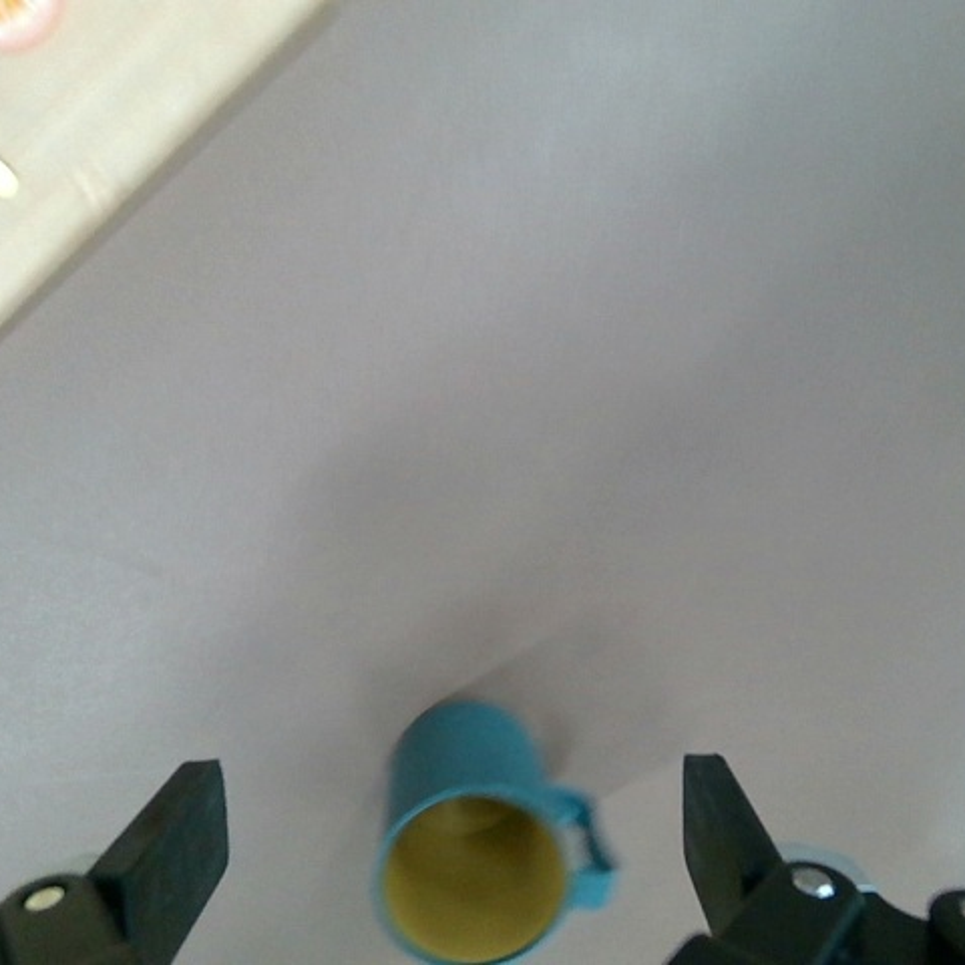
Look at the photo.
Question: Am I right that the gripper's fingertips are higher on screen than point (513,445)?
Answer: no

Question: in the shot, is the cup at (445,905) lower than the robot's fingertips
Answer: yes

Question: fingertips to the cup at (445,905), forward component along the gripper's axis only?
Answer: 166 mm

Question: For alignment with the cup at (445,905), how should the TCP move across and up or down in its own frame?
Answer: left by 14 mm; down by 148 mm

